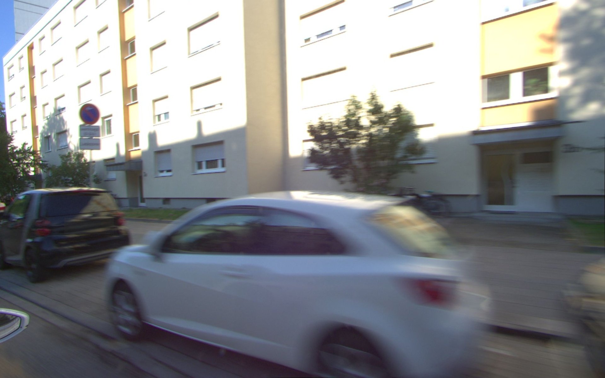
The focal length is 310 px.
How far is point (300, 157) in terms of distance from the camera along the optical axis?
48.1 feet

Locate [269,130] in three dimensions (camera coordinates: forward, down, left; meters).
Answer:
(14.33, -2.86, 1.54)

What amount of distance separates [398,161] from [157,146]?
13.5 metres

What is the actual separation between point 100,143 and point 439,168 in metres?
10.9

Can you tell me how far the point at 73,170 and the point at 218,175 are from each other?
1160 centimetres

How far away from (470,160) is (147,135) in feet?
54.2

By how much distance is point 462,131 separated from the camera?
34.8 feet

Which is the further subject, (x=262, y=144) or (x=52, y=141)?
(x=52, y=141)

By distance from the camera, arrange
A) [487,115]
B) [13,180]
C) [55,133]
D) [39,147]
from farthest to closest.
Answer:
1. [39,147]
2. [55,133]
3. [13,180]
4. [487,115]

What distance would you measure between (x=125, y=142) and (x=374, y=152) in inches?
653

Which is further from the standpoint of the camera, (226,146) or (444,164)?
(226,146)

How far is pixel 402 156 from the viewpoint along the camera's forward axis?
474 inches

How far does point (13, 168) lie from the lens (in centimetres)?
2437

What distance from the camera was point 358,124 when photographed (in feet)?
31.5

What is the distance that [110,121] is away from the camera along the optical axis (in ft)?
70.7

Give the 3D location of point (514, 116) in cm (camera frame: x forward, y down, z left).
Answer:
(1004, -243, -686)

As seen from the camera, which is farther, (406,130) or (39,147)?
(39,147)

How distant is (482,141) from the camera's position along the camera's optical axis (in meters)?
9.34

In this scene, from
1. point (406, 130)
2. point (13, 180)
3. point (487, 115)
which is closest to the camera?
point (406, 130)

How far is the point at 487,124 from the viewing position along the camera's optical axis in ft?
34.4

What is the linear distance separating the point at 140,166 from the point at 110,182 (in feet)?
15.0

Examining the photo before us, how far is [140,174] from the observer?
19.9 metres

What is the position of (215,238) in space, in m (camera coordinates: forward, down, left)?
(3.24, 0.44, 0.92)
